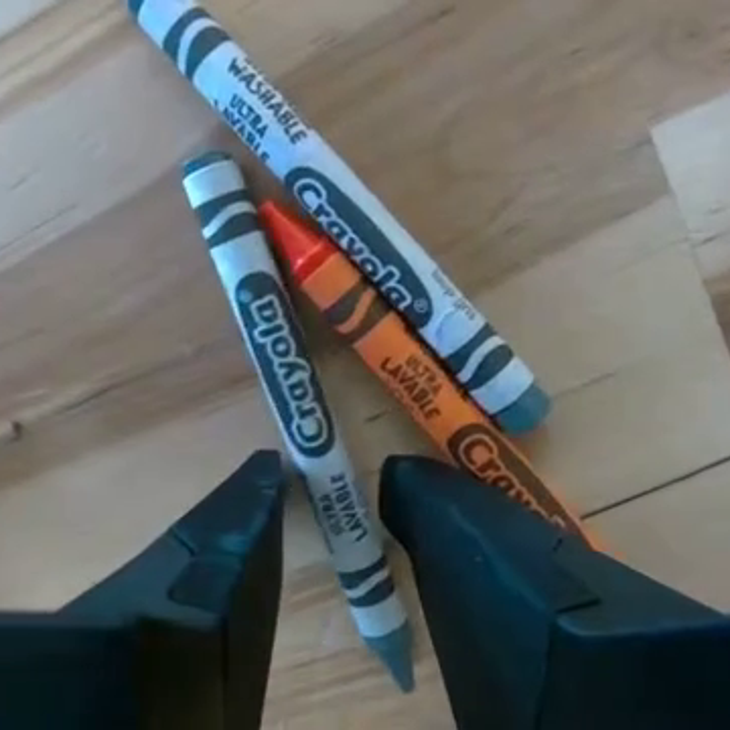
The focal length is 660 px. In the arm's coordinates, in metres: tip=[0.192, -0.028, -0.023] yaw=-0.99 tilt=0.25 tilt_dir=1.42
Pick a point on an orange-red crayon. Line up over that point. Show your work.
Orange-red crayon: at (363, 321)
Where the gripper would land: (355, 484)
Error right in the picture ≈ 0.003 m
Error up in the picture ≈ 0.028 m
Picture right, in the arm's axes = (cos(yaw), sin(yaw)) = (cos(-0.99), sin(-0.99)) = (0.549, -0.836)
Picture up, in the arm's axes = (-sin(yaw), cos(yaw)) = (0.836, 0.549)
Move = error right × picture right + error up × picture up = 0.003 × (0.549, -0.836) + 0.028 × (0.836, 0.549) = (0.025, 0.013) m
New position = tip + move = (0.192, -0.028) + (0.025, 0.013) = (0.217, -0.015) m
Length of the move = √(0.025² + 0.013²) = 0.028 m
Lined up before the move (within 0.02 m)? 0.028 ≥ 0.02, so no
